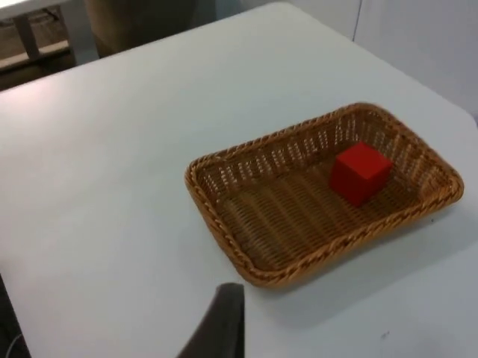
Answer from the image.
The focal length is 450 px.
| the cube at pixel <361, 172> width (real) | 2.8in |
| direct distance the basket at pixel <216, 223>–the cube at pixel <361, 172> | 7.2in |
